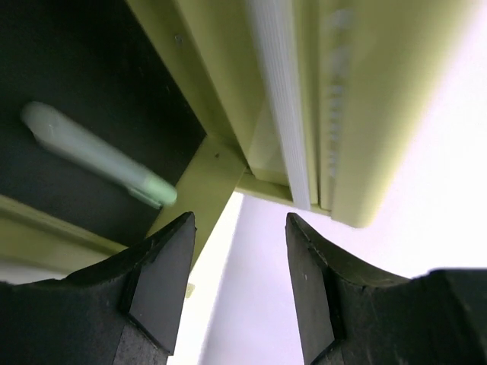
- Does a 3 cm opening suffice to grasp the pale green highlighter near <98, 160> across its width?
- Yes
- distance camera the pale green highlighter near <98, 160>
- That's 17.3 cm.
